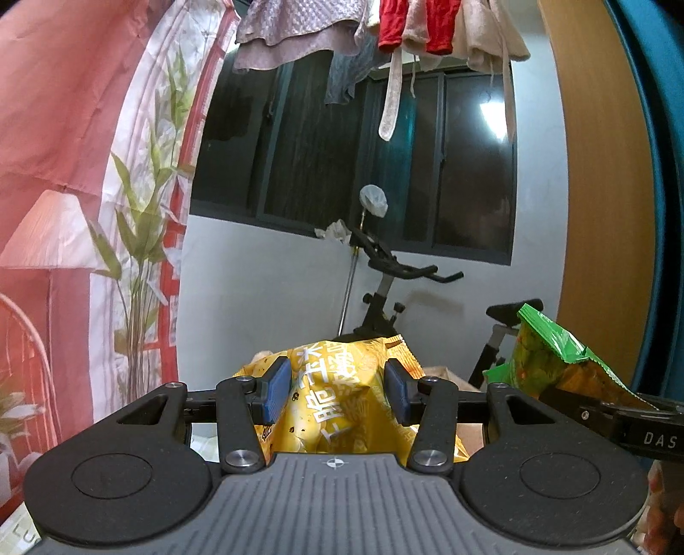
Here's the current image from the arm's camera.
Operator: What distance is the spot at (470, 261) from the camera at? I need it in feet.
Robot: 4.8 ft
Operator: Let me know the depth of the spot at (484, 360). I need it in feet.
Robot: 3.8 ft
Operator: Report the depth value at the spot at (421, 335). I need it in feet.
Robot: 5.3 ft
Operator: At what distance from the camera does the spot at (531, 191) appear? I need it in feet.
Robot: 4.2 ft
Operator: Of the spot at (142, 47) and the spot at (342, 170), which one is farther from the camera?
Robot: the spot at (342, 170)
